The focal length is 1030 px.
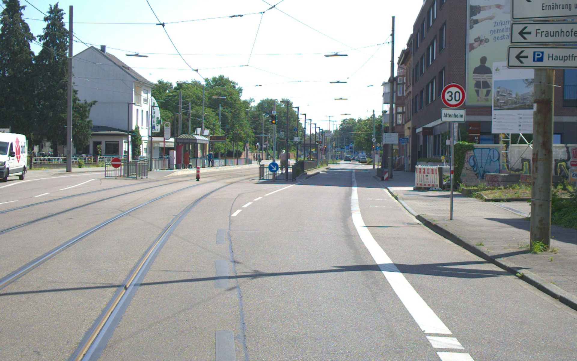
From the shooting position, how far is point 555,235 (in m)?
20.2

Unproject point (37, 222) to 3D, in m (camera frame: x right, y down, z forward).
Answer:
(-5.25, 0.96, 21.70)

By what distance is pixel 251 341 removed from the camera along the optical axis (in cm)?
831

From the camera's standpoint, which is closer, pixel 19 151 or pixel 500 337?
pixel 500 337

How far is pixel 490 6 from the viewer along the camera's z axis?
62.8 meters

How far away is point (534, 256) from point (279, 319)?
24.3 feet

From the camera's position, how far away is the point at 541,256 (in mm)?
15964

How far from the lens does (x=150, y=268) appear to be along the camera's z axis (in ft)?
46.3

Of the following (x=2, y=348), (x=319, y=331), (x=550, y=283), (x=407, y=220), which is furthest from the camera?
(x=407, y=220)

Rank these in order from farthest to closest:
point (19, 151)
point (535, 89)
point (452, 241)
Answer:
point (19, 151)
point (535, 89)
point (452, 241)

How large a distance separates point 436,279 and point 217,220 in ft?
34.8

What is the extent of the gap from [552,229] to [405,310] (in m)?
12.4

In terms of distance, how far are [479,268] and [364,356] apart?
7.25m

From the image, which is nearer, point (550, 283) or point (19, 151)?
point (550, 283)

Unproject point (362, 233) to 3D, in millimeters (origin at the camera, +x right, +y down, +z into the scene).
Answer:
(1561, 1153, 21192)

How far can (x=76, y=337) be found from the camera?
848cm

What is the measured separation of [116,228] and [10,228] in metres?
2.07

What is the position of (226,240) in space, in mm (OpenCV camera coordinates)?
(-1071, 1113, 18203)

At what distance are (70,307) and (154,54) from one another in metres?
66.7

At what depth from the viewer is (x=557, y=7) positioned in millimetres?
16273

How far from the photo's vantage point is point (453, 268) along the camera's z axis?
14785 mm

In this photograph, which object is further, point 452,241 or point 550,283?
point 452,241

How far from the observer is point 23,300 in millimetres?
10490
